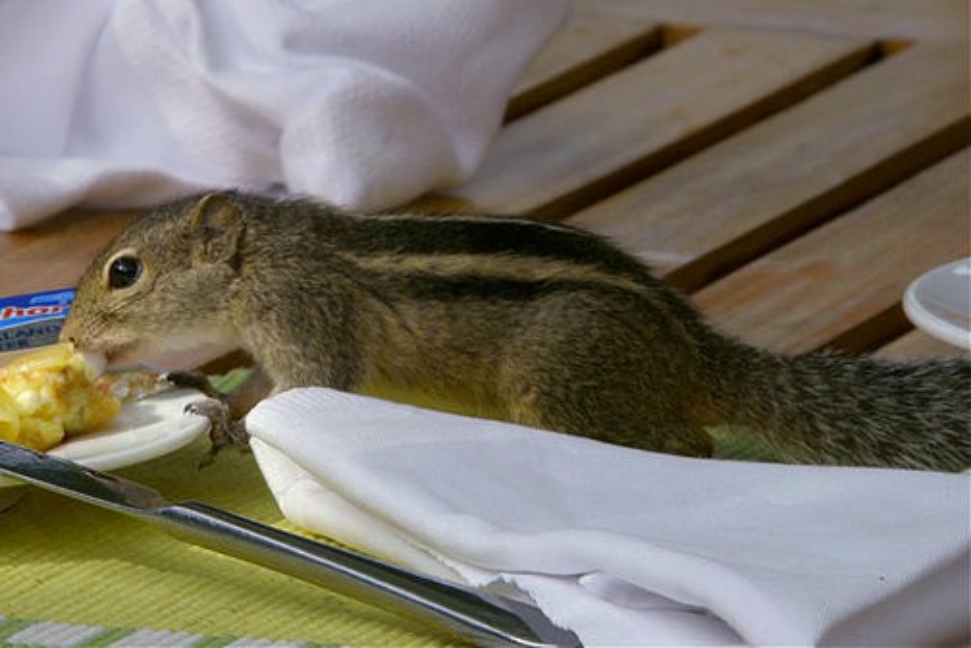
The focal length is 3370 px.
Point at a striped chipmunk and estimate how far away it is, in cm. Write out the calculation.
Position in the image: (488, 332)
Opposite edges: (95, 263), (966, 417)
Size in pixels = √((966 - 95)² + (417 - 263)²) = 885 px
Physical size ≈ 21.0 cm
Depth = focal length · physical size / size in pixels = 3370 · 21.0 / 885 = 80.0 cm
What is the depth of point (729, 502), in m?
0.669
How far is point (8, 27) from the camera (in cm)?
103.1
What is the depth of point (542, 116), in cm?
108.4
